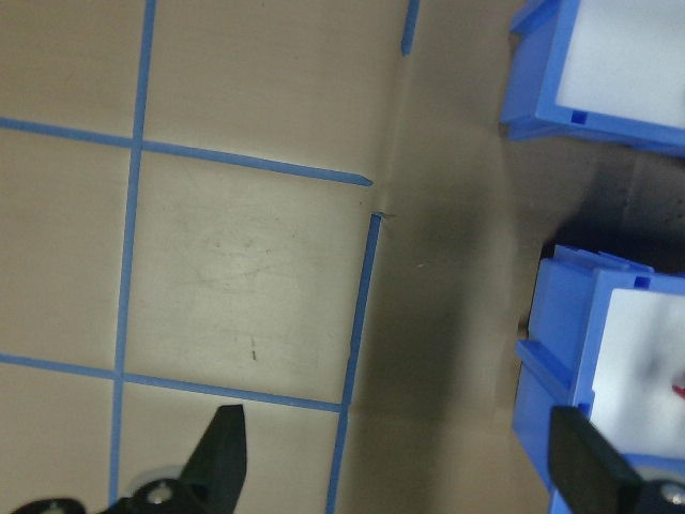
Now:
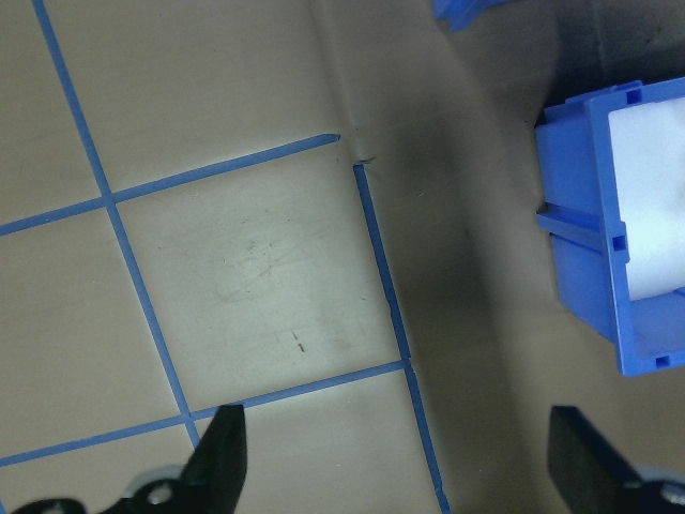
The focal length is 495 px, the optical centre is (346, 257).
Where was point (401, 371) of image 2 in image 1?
[336, 414]
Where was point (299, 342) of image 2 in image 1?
[254, 349]
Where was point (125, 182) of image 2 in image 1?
[160, 135]
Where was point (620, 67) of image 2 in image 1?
[634, 233]
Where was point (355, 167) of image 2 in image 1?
[374, 216]
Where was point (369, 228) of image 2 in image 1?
[362, 275]
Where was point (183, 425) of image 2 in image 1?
[112, 381]
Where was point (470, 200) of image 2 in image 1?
[461, 289]
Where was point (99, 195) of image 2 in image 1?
[130, 135]
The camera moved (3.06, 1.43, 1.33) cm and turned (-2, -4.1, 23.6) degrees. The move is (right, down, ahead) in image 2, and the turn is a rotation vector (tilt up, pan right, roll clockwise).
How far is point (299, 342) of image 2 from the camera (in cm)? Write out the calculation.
In image 1: (254, 349)
Lens distortion: small
With the camera's turn undone = (254, 349) rotated by (2, 4.1, -23.6) degrees = (330, 353)
Shift in x = 330 − 299 = 31 px
Pixels from centre = 330 − 346 = -16 px
Depth = (focal length × move right − pixels from centre × move ahead) / shift = (495 × 3.06 − (-16) × 1.33) / 31 = (1514.7 − (-21.28)) / 31 = 1535.98 / 31 = 49.5 cm
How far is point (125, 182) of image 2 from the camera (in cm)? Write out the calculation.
In image 1: (160, 135)
Lens distortion: small
With the camera's turn undone = (160, 135) rotated by (2, 4.1, -23.6) degrees = (162, 197)
Shift in x = 162 − 125 = 37 px
Pixels from centre = 162 − 346 = -184 px
Depth = (focal length × move right − pixels from centre × move ahead) / shift = (495 × 3.06 − (-184) × 1.33) / 37 = (1514.7 − (-244.72)) / 37 = 1759.42 / 37 = 47.6 cm
